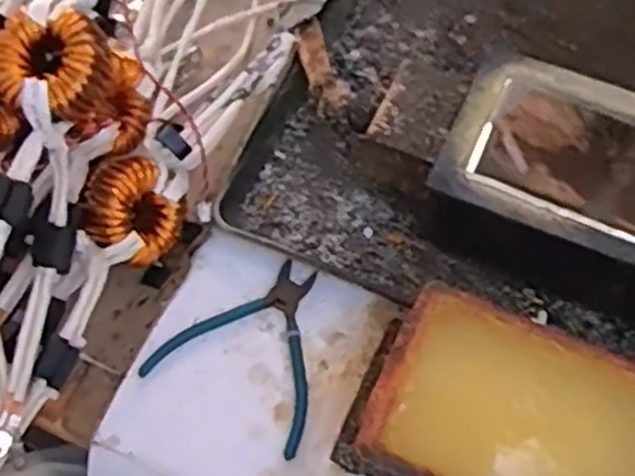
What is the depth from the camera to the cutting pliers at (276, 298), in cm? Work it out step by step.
Opposite edges: (141, 364), (298, 452)
Real size across the line of sight ≈ 13.3 cm
Apparent size = √((298 - 141)² + (452 - 364)²) = 180 px
Focal length ≈ 770 px
Depth = focal length · real size / apparent size = 770 · 13.3 / 180 = 56.9 cm
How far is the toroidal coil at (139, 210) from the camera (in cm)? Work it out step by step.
Opposite edges: (133, 154), (134, 266)
Real size across the line of sight ≈ 8.4 cm
Apparent size = √((134 - 133)² + (266 - 154)²) = 112 px
Depth = focal length · real size / apparent size = 770 · 8.4 / 112 = 57.8 cm
